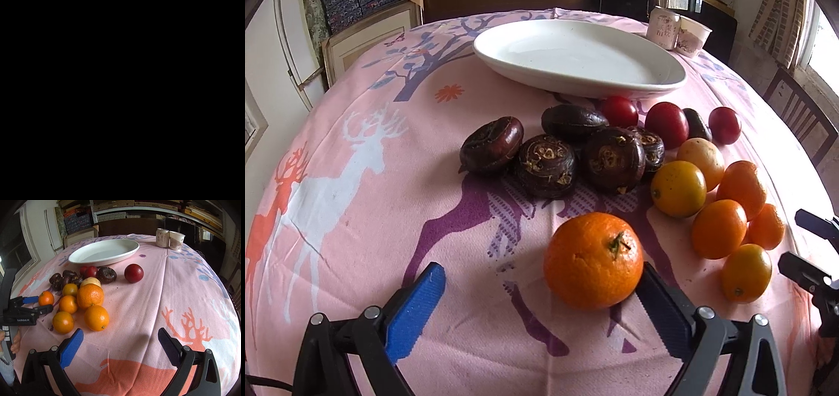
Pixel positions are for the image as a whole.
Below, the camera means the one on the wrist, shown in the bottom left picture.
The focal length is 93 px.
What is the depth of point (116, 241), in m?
0.358
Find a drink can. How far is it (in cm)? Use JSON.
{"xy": [161, 238], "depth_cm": 30.6}
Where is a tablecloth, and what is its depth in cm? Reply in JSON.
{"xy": [173, 293], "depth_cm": 16.3}
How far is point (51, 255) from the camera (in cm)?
100.7
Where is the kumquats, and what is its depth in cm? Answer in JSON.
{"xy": [96, 317], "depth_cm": 11.6}
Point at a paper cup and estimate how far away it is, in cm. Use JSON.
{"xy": [176, 240], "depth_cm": 27.2}
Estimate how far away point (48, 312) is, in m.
0.157
